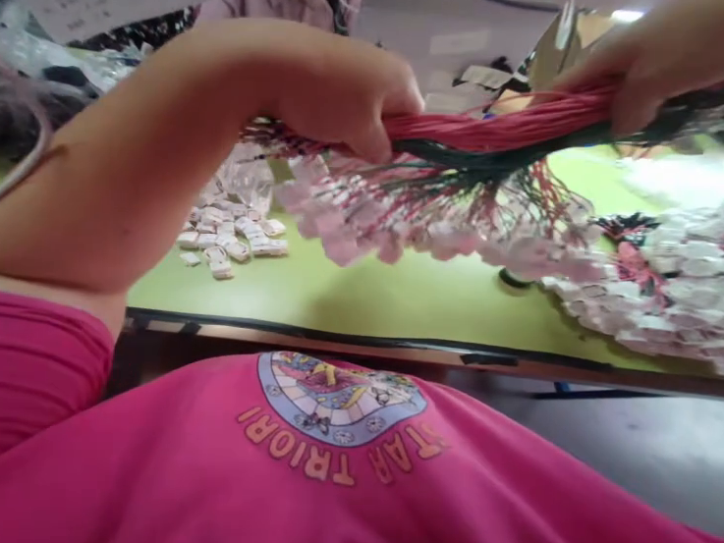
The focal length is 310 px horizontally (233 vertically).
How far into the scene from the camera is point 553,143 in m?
0.262

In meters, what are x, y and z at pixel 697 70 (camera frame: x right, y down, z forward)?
(0.170, -0.139, 0.201)

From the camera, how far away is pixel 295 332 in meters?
0.389

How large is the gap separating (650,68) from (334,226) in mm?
207

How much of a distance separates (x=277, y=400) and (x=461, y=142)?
0.881ft

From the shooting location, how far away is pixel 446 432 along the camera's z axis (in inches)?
7.82

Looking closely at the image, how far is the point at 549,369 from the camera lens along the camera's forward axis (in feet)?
1.582

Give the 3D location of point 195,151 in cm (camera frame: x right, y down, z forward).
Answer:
(-8.9, -8.5, 15.3)

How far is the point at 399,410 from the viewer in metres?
0.193

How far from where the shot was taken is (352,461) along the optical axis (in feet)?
0.584

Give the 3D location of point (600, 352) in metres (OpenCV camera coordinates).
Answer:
(0.329, 0.155, 0.503)

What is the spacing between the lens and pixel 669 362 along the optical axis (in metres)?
0.566

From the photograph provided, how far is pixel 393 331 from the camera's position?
0.421m

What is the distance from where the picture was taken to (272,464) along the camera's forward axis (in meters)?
0.159
